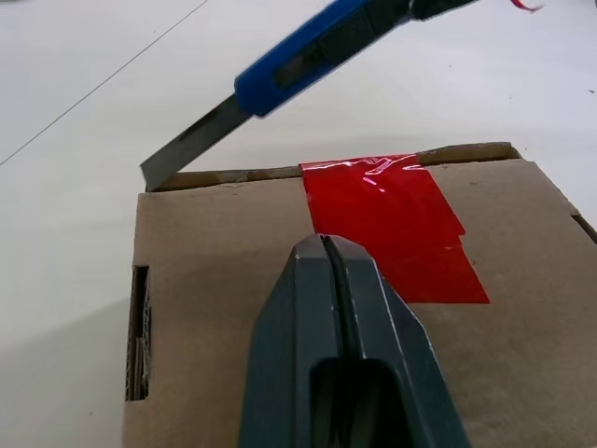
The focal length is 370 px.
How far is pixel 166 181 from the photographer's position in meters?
0.131

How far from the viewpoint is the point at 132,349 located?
0.287 feet

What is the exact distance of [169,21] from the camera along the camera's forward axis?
12.78 inches

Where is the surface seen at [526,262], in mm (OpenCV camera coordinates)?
(69, 11, 110)

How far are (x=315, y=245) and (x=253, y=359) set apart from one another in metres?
0.032

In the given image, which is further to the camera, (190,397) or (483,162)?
(483,162)

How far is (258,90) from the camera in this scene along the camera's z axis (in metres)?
0.111

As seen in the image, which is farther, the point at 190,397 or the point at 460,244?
the point at 460,244

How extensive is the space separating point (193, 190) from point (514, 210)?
0.356 ft

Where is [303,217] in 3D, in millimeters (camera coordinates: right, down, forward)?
(2, -3, 116)

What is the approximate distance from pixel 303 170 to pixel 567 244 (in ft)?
0.292

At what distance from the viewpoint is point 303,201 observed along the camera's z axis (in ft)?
0.398

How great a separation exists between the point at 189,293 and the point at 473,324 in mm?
75

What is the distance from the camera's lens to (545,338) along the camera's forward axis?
0.307 feet

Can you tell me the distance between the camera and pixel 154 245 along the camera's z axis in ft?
0.354

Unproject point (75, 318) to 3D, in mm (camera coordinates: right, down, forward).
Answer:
(-89, 37, 145)

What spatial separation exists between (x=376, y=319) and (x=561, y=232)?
0.092m

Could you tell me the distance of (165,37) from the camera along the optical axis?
0.998 feet

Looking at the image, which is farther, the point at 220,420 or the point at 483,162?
the point at 483,162

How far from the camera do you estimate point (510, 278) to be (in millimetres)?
106

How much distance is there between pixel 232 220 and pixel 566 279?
3.96 inches
